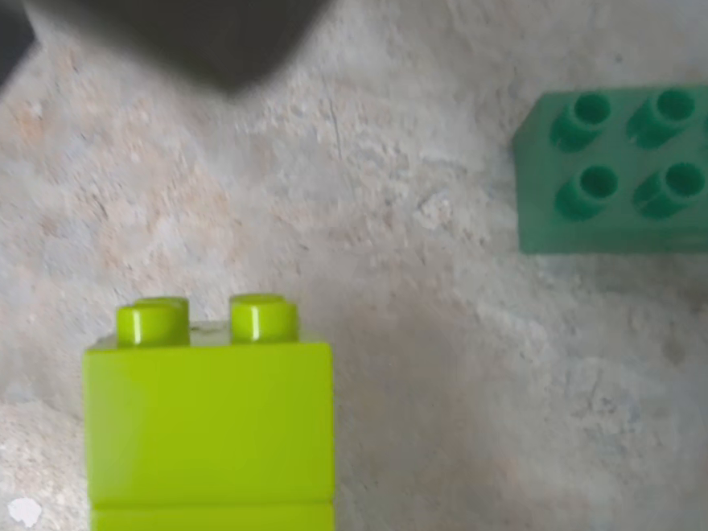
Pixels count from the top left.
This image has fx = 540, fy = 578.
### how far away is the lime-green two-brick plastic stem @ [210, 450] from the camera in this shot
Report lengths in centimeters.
6.7

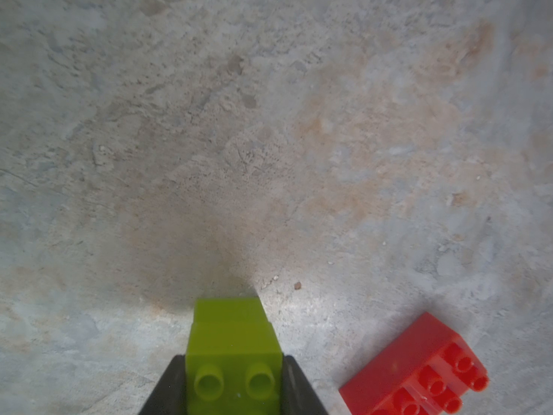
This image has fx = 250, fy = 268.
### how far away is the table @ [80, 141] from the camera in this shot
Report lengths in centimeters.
8.5

